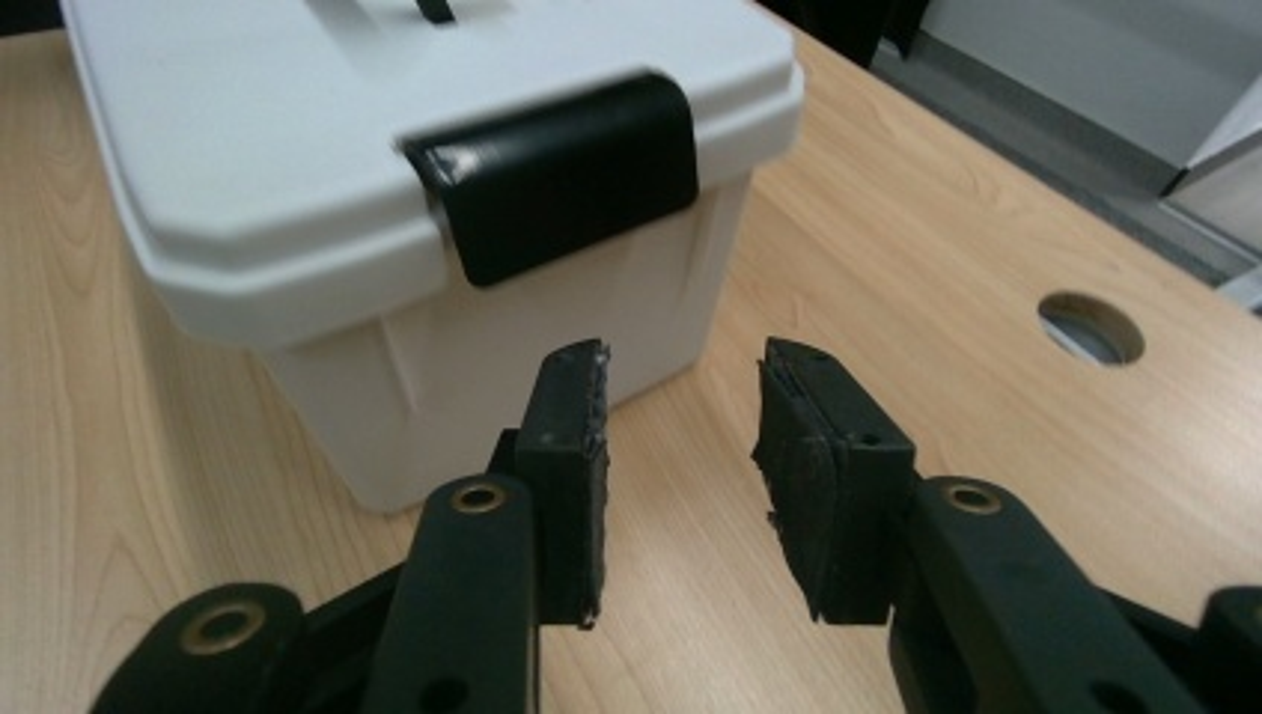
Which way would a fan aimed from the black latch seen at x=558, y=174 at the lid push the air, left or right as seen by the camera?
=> left
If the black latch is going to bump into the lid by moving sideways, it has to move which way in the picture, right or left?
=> left
